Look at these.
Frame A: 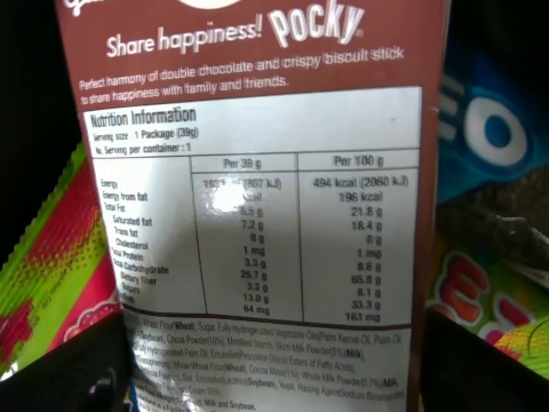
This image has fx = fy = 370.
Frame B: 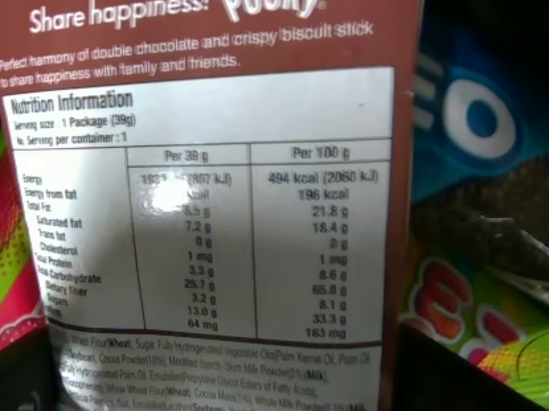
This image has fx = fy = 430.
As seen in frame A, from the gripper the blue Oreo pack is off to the right.
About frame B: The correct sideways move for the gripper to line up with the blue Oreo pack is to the right.
